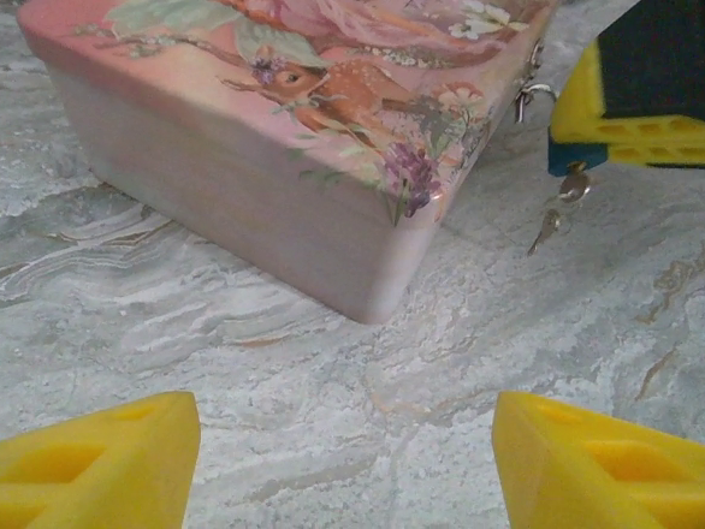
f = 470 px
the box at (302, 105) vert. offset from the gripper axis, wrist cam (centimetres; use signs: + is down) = -4.5
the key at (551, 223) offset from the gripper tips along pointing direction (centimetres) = 16.4
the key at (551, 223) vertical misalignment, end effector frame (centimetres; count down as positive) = 2.8
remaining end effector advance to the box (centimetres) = 9.3
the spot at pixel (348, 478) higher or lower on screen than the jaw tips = lower
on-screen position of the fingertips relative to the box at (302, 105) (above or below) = below
